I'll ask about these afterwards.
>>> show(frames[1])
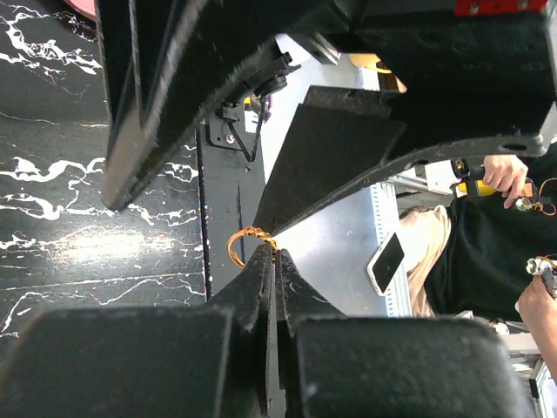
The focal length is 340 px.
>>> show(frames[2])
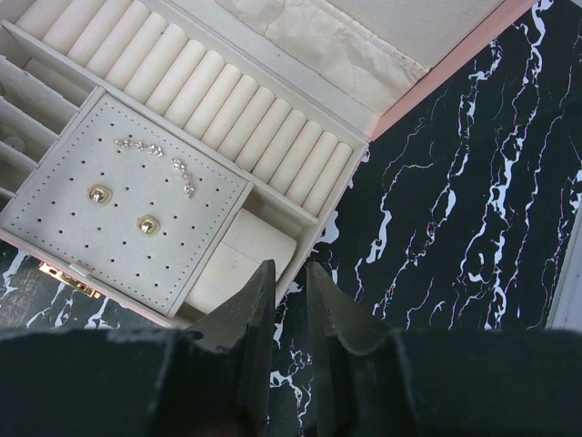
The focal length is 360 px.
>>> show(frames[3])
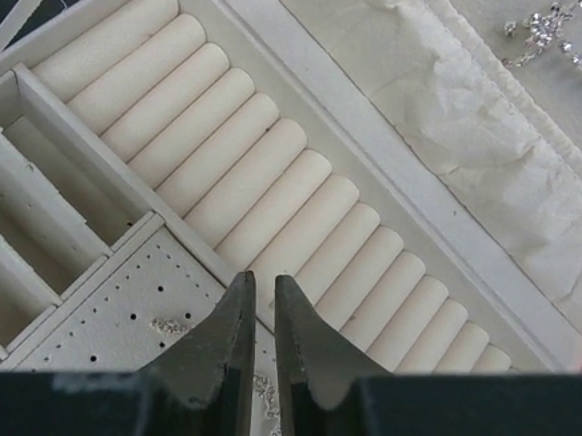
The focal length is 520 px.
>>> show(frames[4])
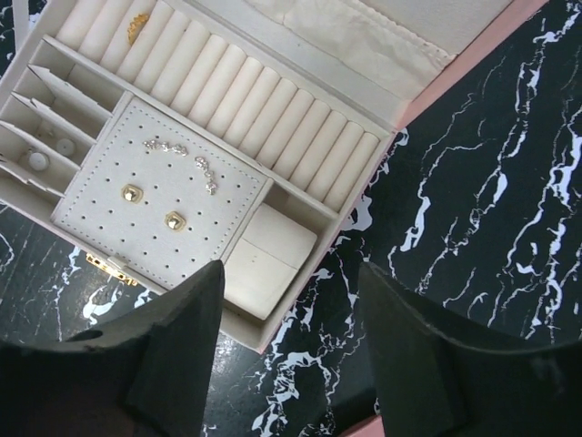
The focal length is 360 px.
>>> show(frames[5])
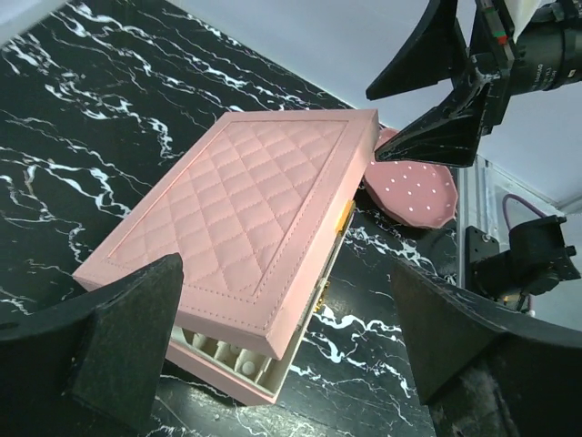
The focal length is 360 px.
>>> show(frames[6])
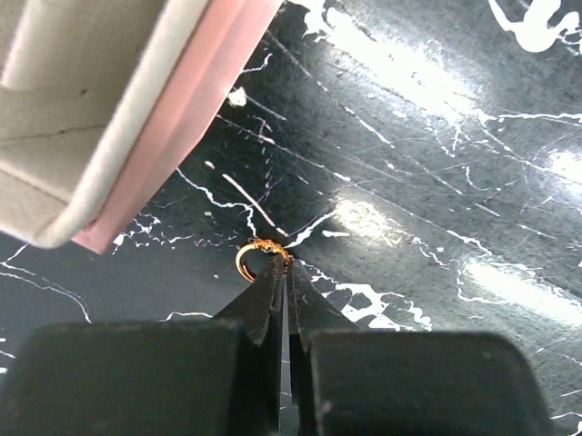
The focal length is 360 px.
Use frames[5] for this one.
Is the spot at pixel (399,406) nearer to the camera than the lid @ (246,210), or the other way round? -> lid @ (246,210)
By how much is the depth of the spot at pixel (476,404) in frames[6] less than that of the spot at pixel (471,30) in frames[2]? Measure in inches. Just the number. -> 5.7
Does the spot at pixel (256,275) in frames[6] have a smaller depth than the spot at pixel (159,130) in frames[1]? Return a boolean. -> False
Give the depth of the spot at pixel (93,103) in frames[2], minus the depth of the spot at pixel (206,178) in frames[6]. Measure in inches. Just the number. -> 3.0
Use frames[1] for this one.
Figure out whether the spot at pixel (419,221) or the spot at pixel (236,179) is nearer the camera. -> spot at pixel (236,179)
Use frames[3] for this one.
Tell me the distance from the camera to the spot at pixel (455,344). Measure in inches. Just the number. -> 8.3
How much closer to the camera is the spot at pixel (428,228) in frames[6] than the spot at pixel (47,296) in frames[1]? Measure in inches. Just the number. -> 7.4
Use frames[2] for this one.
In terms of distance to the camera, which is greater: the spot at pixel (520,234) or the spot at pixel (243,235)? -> spot at pixel (520,234)
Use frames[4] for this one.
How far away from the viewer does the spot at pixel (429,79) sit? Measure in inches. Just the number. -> 8.0
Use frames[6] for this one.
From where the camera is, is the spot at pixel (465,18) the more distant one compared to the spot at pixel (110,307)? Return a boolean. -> False
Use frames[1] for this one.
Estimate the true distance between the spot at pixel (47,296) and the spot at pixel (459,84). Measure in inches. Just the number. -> 15.3
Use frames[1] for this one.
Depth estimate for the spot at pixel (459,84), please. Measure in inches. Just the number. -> 4.5
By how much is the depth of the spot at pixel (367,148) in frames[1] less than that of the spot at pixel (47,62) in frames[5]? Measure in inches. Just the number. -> 12.3
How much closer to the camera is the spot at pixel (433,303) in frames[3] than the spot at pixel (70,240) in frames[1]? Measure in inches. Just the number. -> 5.9
